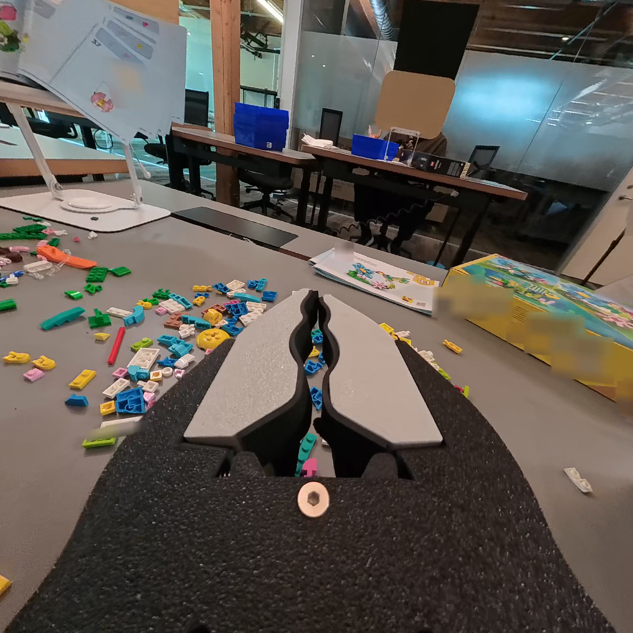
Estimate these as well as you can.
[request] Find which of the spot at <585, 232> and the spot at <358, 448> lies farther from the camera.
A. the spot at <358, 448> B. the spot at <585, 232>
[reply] B
